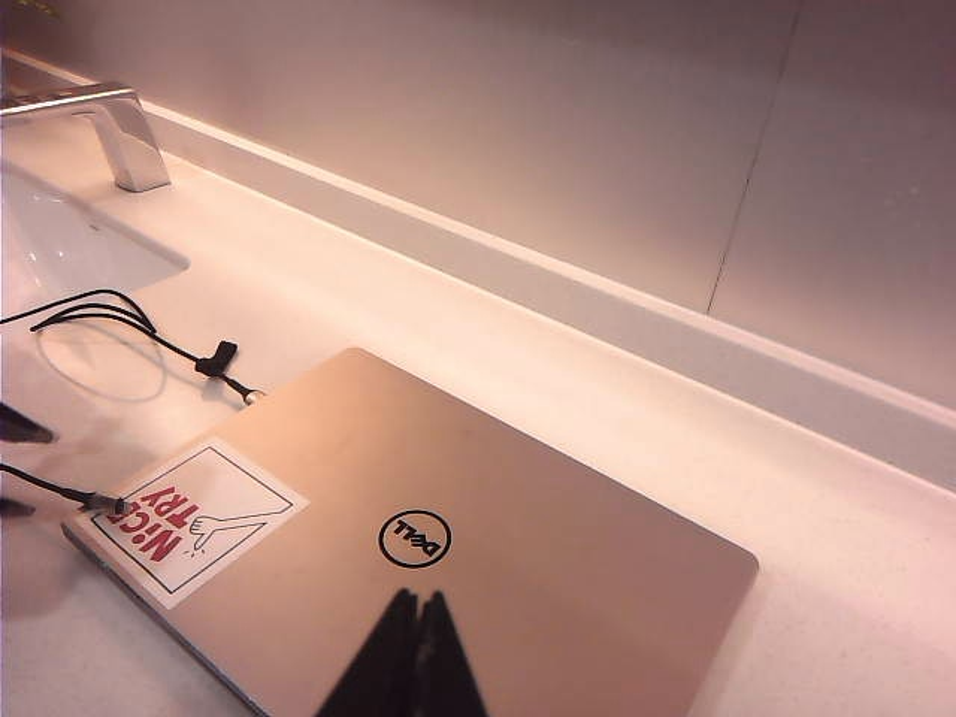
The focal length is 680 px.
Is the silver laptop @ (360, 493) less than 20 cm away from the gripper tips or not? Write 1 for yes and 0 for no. 0
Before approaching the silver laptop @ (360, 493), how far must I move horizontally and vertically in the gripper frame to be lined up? 7.1 cm left; 20.0 cm down
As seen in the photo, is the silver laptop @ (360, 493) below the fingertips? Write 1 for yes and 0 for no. 0
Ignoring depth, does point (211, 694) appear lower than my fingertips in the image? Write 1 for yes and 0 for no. 1
